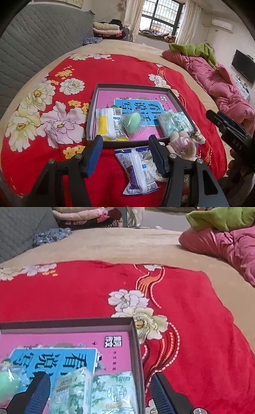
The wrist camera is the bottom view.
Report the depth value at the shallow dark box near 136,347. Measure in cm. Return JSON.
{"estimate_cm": 30.3}
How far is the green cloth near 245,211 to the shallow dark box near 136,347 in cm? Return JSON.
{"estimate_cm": 96.7}
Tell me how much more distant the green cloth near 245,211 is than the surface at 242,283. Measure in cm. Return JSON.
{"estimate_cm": 12.3}
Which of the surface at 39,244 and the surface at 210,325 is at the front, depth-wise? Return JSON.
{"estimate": "surface at 210,325"}
